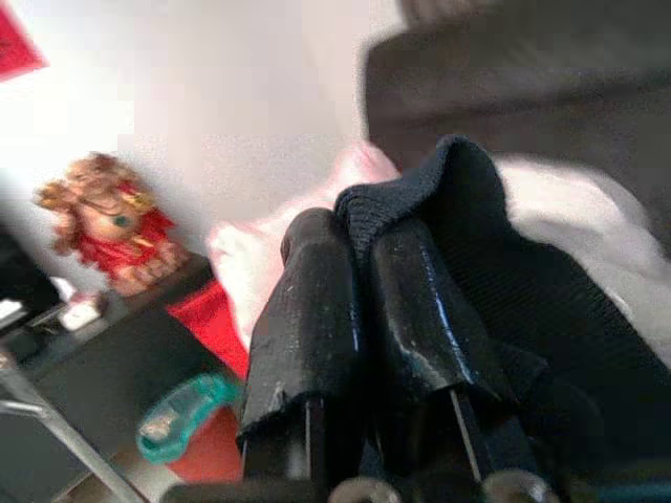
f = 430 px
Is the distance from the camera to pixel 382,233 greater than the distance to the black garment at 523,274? nope
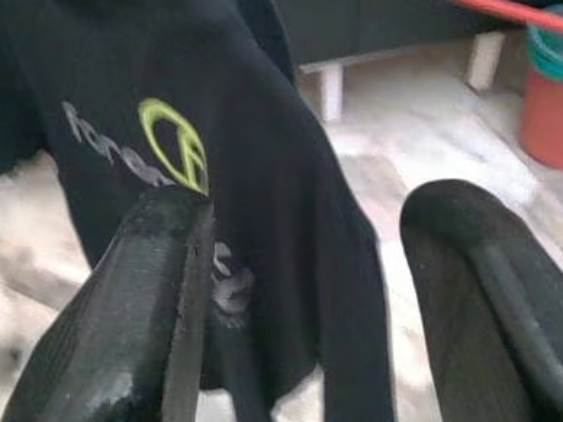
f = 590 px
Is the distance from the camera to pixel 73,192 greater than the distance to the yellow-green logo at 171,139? yep
